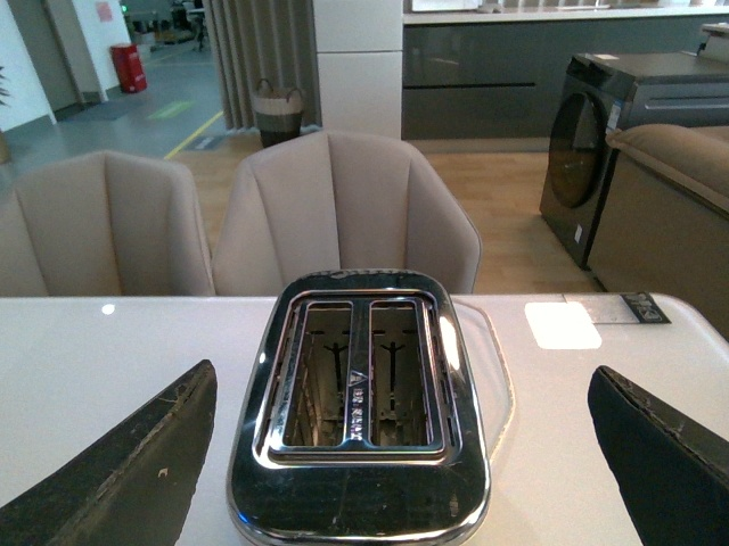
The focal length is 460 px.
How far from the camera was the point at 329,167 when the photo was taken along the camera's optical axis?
88.7 cm

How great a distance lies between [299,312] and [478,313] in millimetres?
376

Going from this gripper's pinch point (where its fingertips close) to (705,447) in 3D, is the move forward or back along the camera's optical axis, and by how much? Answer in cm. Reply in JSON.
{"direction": "back", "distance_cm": 2.7}

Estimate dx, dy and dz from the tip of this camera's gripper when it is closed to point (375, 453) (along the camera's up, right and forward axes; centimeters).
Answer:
(-7.7, -0.2, 15.7)

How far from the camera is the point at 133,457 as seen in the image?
70mm

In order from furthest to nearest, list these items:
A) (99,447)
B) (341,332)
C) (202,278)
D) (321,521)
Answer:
(202,278) > (341,332) > (321,521) > (99,447)

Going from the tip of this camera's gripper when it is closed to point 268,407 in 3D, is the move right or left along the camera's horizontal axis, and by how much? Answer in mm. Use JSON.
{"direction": "left", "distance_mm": 70}

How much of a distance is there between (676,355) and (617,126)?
153.5cm

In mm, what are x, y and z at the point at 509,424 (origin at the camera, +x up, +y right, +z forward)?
(-164, 162, 503)

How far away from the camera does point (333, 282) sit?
402 mm

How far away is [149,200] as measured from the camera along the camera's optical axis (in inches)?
31.76

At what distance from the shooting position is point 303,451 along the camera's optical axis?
0.26 metres

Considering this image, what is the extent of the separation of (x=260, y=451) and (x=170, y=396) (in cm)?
19.7

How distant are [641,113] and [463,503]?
2.00 metres

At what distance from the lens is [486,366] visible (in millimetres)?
581

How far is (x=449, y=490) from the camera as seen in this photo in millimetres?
239

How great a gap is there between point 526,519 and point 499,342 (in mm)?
244

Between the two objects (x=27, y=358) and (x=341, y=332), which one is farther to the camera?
(x=27, y=358)

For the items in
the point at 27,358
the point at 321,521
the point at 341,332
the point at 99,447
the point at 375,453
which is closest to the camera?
the point at 99,447

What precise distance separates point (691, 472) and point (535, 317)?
2.055 ft

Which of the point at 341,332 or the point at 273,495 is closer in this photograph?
the point at 273,495

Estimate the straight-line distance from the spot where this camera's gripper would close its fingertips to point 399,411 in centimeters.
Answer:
37.2

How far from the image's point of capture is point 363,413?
11.07 inches

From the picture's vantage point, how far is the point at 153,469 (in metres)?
0.07

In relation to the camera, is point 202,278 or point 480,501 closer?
point 480,501

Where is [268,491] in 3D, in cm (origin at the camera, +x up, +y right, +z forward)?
(-11.5, -5.2, 24.1)

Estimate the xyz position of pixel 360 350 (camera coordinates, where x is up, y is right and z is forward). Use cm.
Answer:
(-5.3, -0.3, 32.9)
